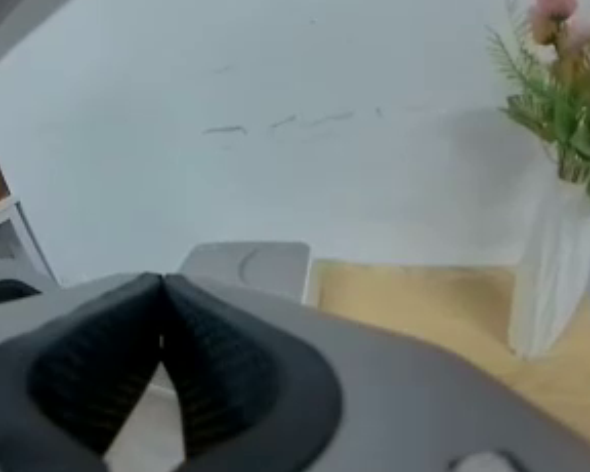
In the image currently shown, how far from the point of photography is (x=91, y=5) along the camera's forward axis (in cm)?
40.5

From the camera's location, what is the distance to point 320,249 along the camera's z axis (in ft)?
1.91

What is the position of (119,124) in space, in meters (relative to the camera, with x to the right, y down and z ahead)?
(-0.374, -0.231, 0.571)

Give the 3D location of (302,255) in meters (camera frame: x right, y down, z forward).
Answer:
(0.010, 0.028, 0.481)

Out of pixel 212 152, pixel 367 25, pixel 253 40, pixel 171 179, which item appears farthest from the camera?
pixel 171 179

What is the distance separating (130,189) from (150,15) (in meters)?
0.43

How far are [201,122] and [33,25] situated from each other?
0.60 meters

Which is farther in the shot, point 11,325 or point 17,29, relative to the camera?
point 17,29

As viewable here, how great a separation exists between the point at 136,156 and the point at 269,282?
1.371ft

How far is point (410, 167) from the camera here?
0.45 meters

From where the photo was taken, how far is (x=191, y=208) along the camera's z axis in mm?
638

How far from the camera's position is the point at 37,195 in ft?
3.13

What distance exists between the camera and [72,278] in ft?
4.02

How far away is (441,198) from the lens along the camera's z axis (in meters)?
0.46

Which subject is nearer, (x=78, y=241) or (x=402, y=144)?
(x=402, y=144)

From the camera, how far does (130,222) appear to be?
0.76m

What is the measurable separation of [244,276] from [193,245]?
0.29 metres

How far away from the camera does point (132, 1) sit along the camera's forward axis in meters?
0.38

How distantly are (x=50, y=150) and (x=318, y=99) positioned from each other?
864mm

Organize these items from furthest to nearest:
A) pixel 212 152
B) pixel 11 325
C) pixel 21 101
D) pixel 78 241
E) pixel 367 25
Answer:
pixel 78 241 → pixel 21 101 → pixel 212 152 → pixel 367 25 → pixel 11 325

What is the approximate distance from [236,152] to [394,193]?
25.6 centimetres

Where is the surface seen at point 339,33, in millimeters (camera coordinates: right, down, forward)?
(75, -248, 362)

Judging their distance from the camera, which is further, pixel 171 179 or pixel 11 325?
pixel 171 179
